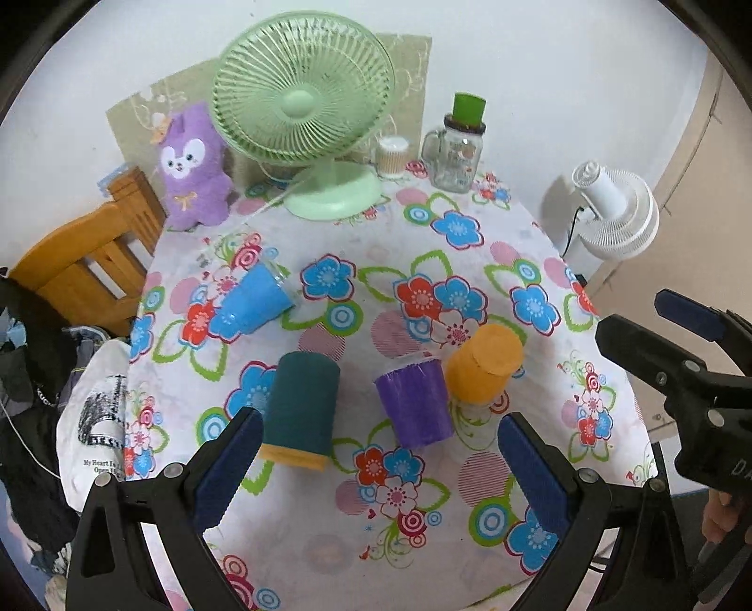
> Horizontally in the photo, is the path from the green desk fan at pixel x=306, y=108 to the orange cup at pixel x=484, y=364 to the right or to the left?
right
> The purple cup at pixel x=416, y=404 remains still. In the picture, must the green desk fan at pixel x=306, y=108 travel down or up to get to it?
down
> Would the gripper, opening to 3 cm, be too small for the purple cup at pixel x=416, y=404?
Yep.
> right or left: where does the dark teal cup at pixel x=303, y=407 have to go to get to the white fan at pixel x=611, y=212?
right
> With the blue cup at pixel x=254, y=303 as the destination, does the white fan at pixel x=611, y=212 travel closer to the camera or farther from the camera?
closer
